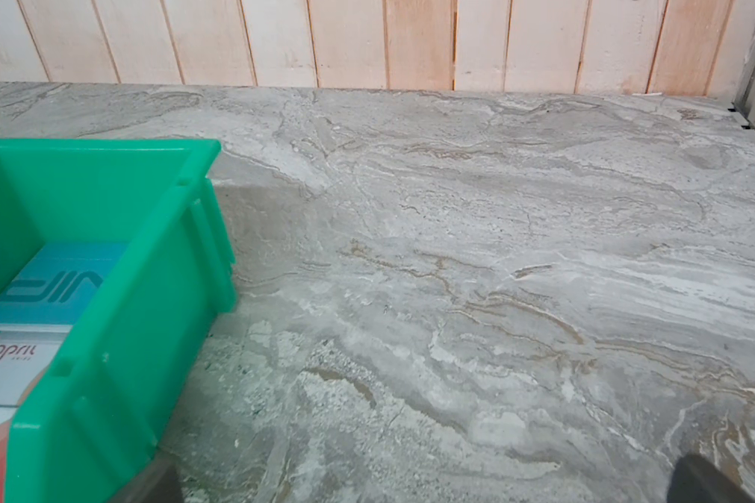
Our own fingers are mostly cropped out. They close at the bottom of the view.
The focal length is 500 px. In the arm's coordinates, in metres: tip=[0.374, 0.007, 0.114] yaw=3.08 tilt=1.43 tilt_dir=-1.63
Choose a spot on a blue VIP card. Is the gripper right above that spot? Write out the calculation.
Blue VIP card: at (45, 298)
Going straight down, the gripper lands: below the image
Error right in the image ≈ -0.182 m
Error up in the image ≈ 0.125 m
Image right, in the arm's axes = (cos(yaw), sin(yaw)) = (cos(3.08), sin(3.08)) = (-0.998, 0.062)
Image up, in the arm's axes = (-sin(yaw), cos(yaw)) = (-0.062, -0.998)
Move = error right × image right + error up × image up = -0.182 × (-0.998, 0.062) + 0.125 × (-0.062, -0.998) = (0.174, -0.136) m
Target = tip + move = (0.374, 0.007) + (0.174, -0.136) = (0.548, -0.129) m
Distance to move = √(0.174² + (-0.136)²) = 0.221 m
Lined up (within 0.02 m)? 0.221 ≥ 0.02, so no
